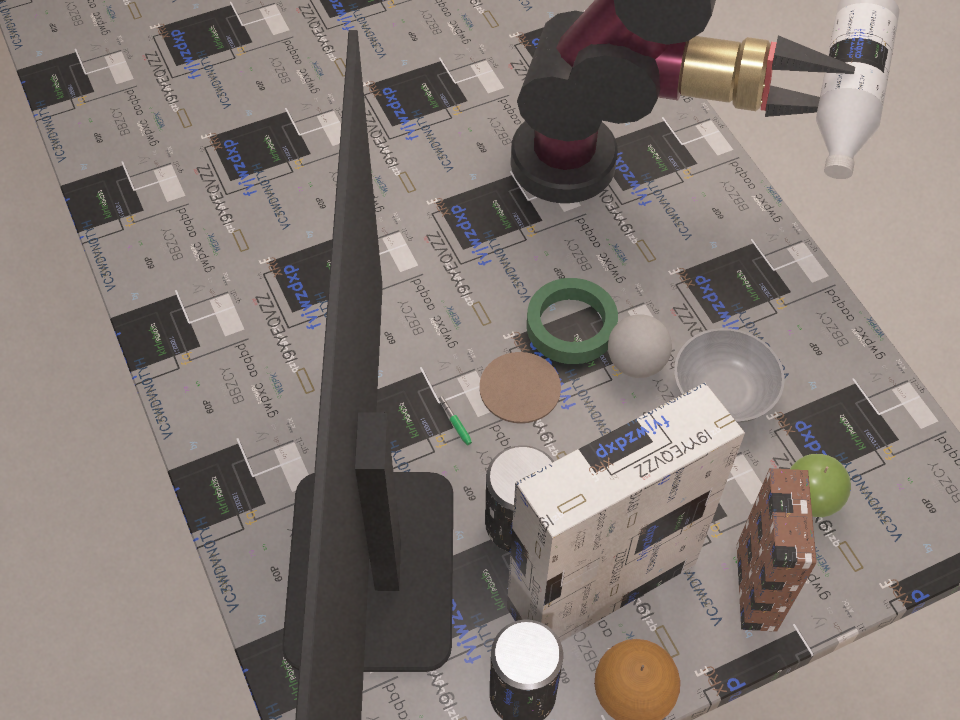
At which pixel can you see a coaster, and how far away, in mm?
[520,387], 1445 mm

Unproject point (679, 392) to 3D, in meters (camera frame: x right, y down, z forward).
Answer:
(0.227, 0.037, 1.447)

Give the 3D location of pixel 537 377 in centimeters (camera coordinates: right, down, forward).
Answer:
(6.6, 2.0, 145.2)

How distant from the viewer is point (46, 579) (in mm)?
1999

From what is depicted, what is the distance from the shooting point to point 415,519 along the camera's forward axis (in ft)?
4.427

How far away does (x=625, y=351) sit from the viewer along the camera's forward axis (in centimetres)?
140.8

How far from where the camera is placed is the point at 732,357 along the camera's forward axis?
146.3 cm

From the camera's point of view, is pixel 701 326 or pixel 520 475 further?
pixel 701 326

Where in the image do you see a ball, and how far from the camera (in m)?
(639, 346), 1.402 m

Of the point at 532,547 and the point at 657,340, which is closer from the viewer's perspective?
the point at 532,547

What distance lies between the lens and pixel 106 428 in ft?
7.035

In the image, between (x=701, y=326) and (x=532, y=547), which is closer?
(x=532, y=547)

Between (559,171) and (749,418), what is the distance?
40.2 cm

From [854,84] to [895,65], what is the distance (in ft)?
4.495

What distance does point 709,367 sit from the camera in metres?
1.461

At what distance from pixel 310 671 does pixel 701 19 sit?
2.662 ft

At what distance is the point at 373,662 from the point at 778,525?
0.420 m

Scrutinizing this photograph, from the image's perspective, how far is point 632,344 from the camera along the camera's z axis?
1404 mm

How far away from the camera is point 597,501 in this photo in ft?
3.465
